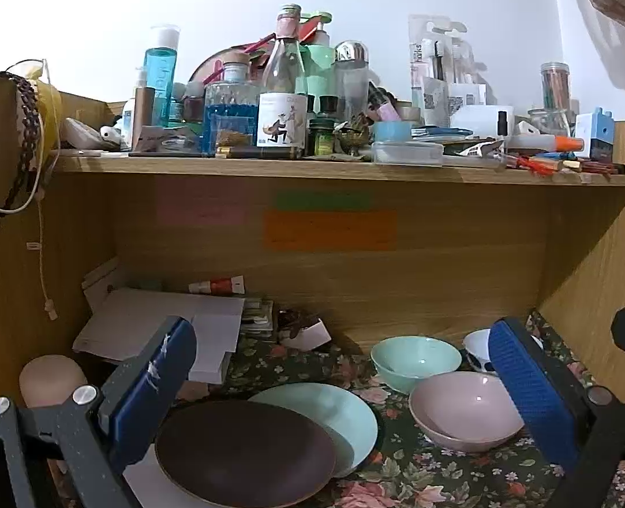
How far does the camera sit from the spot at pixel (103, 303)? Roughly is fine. 18 inches from the camera.
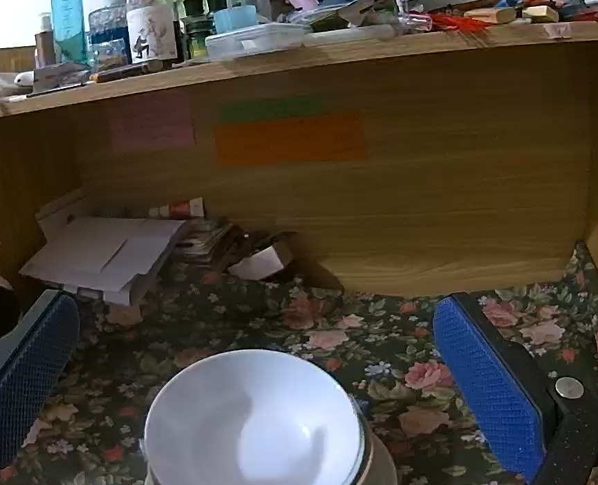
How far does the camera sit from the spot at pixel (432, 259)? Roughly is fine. 23 inches from the camera.
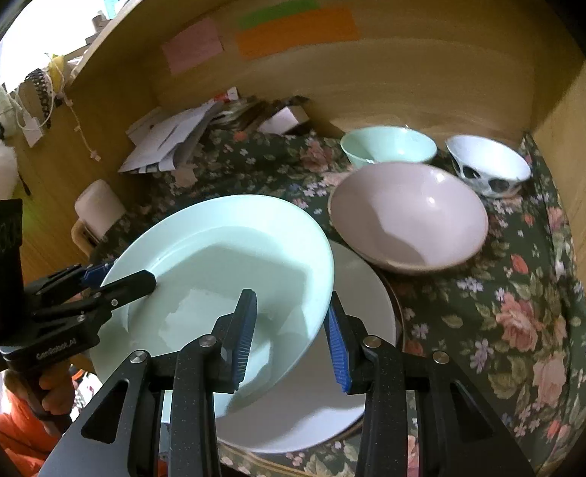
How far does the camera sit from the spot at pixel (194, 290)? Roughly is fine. 6 inches from the camera.
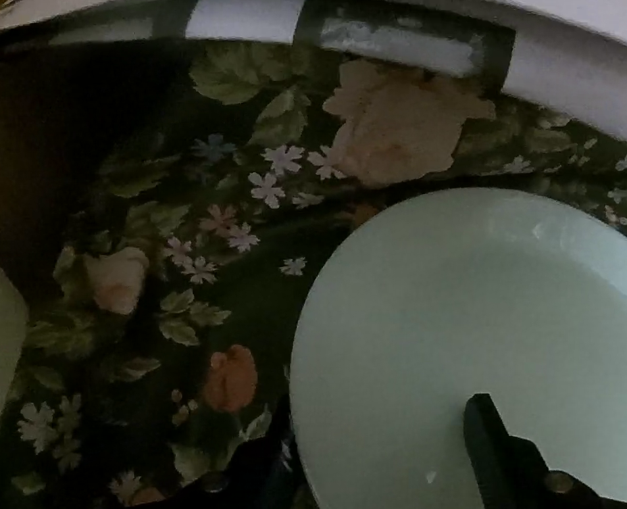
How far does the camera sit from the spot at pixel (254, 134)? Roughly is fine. 6 inches from the camera.
